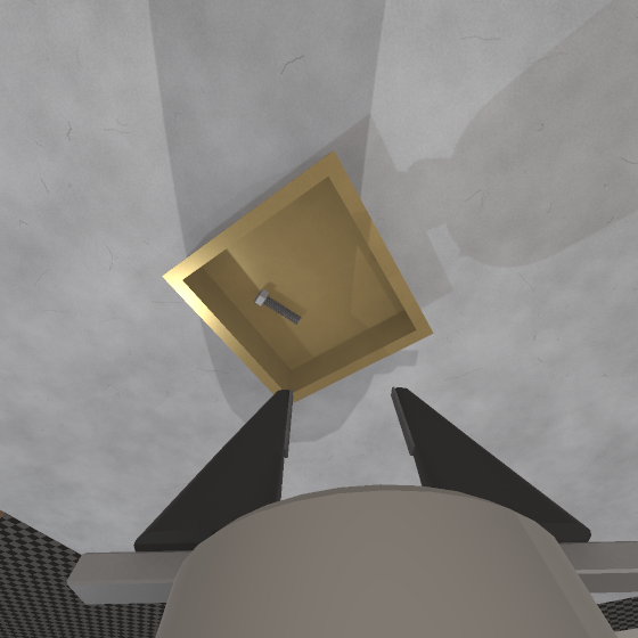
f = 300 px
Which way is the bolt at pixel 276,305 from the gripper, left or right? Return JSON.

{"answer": "left"}

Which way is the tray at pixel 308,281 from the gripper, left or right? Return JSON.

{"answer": "left"}

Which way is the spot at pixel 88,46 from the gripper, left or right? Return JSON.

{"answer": "left"}

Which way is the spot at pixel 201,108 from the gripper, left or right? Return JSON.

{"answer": "left"}

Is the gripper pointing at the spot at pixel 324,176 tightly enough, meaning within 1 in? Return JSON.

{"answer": false}

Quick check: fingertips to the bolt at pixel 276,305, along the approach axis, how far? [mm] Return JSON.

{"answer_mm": 65}

